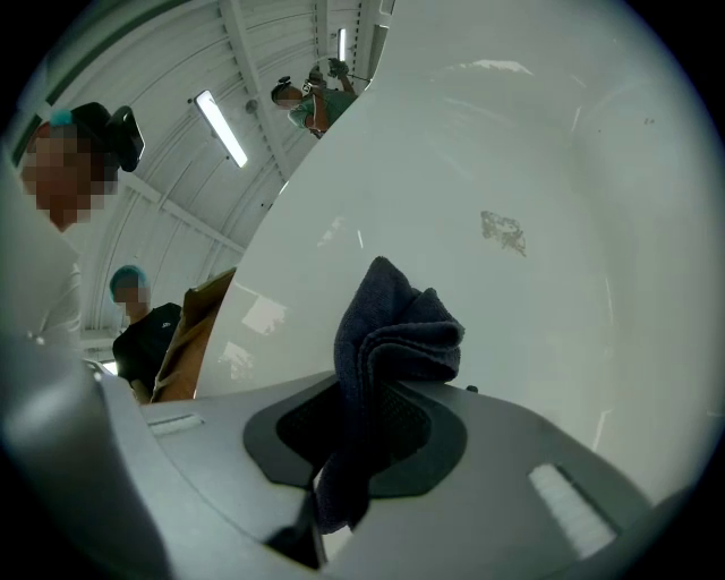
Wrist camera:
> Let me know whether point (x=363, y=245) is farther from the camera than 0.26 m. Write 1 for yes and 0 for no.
0
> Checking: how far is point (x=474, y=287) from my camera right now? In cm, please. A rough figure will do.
14 cm
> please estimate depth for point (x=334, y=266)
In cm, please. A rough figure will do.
14 cm
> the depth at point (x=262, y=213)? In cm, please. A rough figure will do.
325 cm
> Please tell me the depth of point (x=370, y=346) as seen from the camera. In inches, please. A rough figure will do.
3 in
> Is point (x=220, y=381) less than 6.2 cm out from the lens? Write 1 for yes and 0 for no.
0
